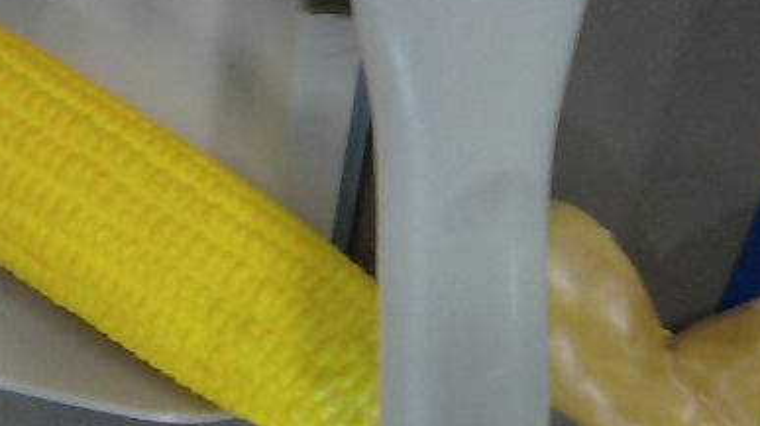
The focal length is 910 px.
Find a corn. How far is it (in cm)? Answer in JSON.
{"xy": [83, 197], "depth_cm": 21.0}
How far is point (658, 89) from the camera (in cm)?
20.9
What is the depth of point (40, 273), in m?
0.216
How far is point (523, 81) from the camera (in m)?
0.105
